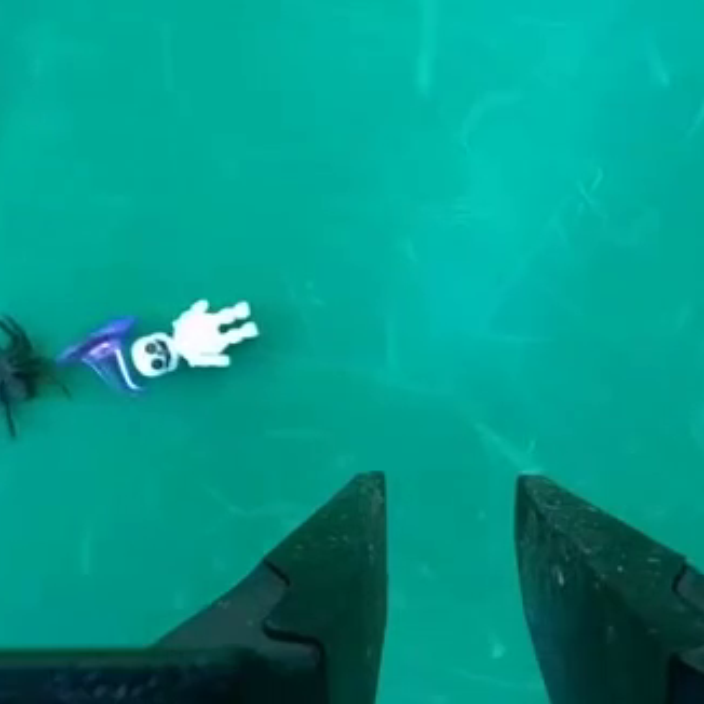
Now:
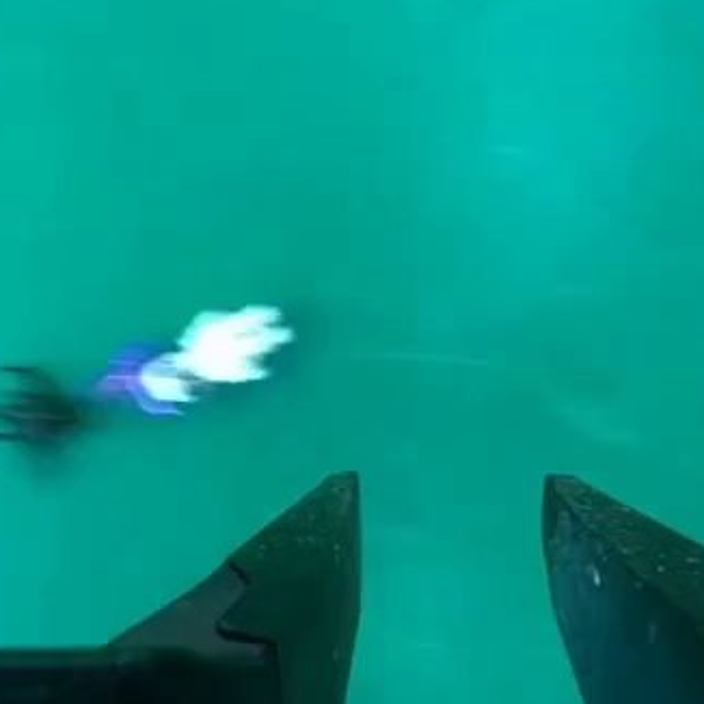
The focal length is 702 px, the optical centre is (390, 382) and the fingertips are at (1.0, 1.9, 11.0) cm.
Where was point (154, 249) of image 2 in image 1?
[145, 235]
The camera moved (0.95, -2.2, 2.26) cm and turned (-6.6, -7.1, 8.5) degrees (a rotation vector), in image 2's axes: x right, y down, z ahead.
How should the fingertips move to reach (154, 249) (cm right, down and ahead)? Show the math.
Match in image 1: (145, 235)
Lens distortion: small
With the camera's turn undone = (145, 235) rotated by (6.6, 7.1, -8.5) degrees = (209, 187)
Disparity in y = 187 - 249 = -62 px
Pixels from centre = 187 - 382 = -195 px
Depth = (focal length · move down - pixels from centre · move ahead) / disparity = (702 · (-2.2) - (-195) · 2.26) / (-62) = (-1544.4 - (-440.7)) / (-62) = -1103.7 / (-62) = 17.8 cm
Right of the camera = (x - centre x) · depth / focal length = (154 - 390) · 17.8 / 702 = -6.0 cm
Down from the camera = (y - centre y) · depth / focal length = (249 - 382) · 17.8 / 702 = -3.4 cm
From the fingertips = (right, down, depth) - fingertips = (-6.0, -3.4, 17.8) - (1.0, 1.9, 11.0) = (-7.0, -5.3, 6.8) cm
Between the fingers? no
